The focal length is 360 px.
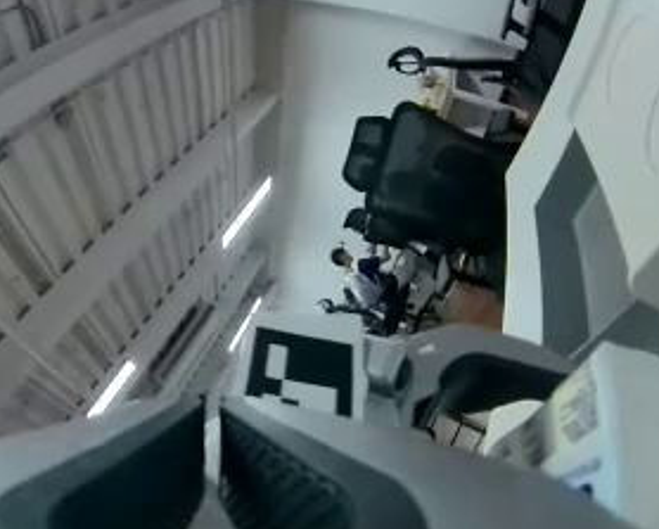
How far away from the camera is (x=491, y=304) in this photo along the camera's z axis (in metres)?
2.853

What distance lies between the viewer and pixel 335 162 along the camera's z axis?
4.975 meters

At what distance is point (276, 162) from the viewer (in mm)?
5218

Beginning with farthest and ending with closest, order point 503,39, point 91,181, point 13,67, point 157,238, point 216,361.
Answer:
1. point 216,361
2. point 157,238
3. point 91,181
4. point 503,39
5. point 13,67

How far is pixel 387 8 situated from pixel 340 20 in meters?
0.601

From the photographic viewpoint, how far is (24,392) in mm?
2391

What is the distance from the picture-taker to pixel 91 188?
250.1 centimetres

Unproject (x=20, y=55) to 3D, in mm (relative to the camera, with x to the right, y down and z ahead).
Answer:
(-1802, -1288, 1411)

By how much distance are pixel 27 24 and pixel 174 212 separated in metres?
2.221

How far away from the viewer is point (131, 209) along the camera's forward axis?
308.3 centimetres

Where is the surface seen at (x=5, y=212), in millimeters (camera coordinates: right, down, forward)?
(-2156, -327, 1755)

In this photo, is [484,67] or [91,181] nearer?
[484,67]

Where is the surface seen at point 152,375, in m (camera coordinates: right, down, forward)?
(-2.195, 1.501, 4.155)

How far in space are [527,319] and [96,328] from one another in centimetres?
370.5

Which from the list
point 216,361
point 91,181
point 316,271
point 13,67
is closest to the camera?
point 13,67

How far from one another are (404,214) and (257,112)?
3341 mm

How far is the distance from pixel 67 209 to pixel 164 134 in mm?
1345

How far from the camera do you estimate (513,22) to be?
6.070ft

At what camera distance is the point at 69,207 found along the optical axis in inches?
92.45

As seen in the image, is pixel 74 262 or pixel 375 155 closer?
pixel 375 155

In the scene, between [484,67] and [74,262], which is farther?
[74,262]

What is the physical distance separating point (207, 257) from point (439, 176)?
12.011 feet

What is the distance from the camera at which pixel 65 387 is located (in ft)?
9.681
